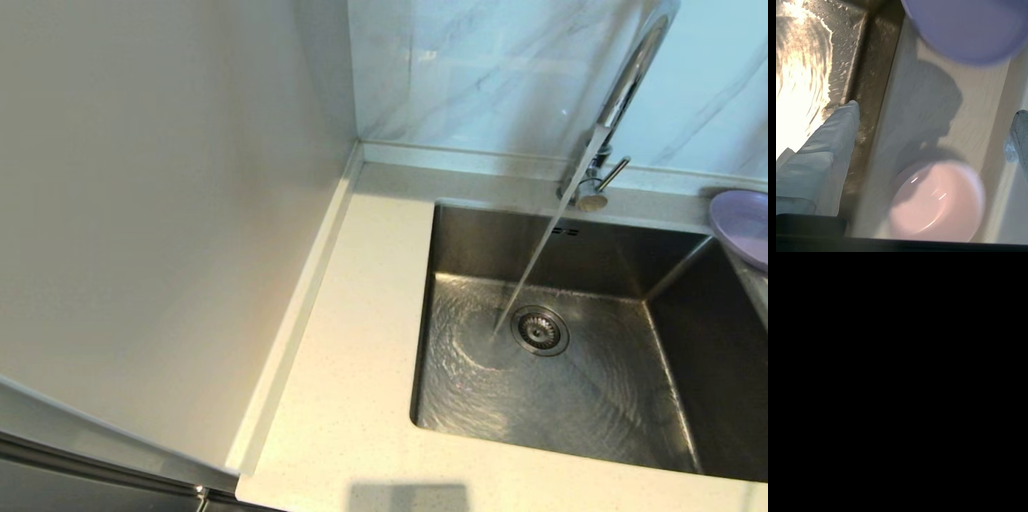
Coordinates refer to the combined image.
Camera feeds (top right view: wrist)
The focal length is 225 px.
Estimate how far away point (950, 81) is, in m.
0.305
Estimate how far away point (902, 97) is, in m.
0.286
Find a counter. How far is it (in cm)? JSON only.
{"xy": [969, 105], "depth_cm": 31.7}
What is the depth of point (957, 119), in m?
0.312
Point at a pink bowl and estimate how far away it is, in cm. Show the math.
Location: (936, 201)
Opposite edges: (893, 198), (984, 202)
Span in pixels = √((984 - 893)² + (202 - 198)²) = 91 px
Real span ≈ 12.3 cm
Distance = focal length · real span / span in pixels = 225 · 12.3 / 91 = 30.4 cm
